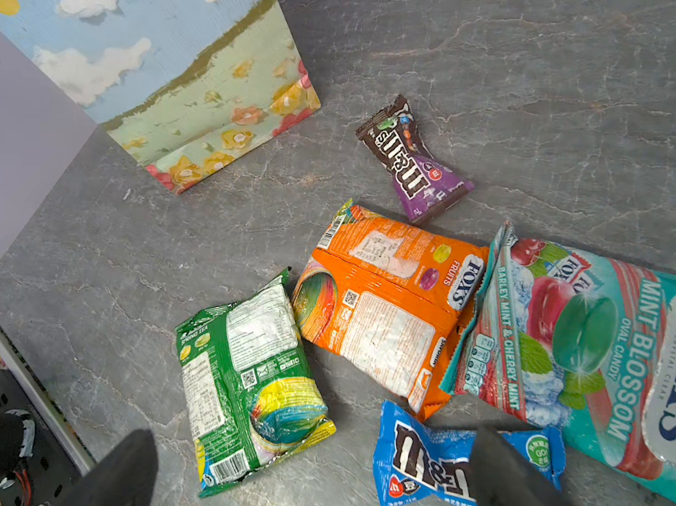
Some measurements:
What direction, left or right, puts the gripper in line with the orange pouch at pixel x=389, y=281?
Right!

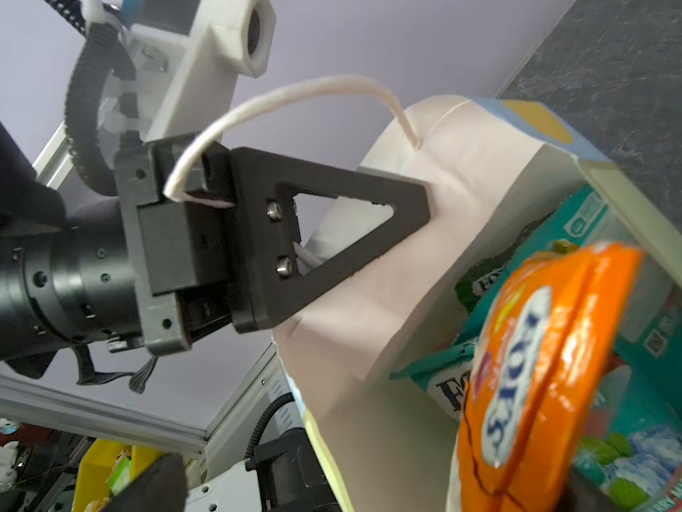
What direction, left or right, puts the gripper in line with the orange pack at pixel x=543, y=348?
Right!

